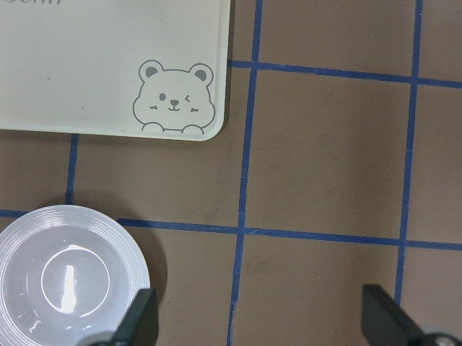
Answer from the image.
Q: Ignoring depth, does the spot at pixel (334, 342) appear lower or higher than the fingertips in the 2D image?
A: lower
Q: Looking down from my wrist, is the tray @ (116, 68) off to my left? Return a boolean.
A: true
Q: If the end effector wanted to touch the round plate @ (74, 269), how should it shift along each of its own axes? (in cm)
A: 23.3 cm to the left, 11.1 cm down and 29.7 cm forward
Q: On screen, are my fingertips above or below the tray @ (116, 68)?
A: below
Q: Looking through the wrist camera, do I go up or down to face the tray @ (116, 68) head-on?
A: up
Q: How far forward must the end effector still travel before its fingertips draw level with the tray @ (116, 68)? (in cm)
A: 33.5 cm
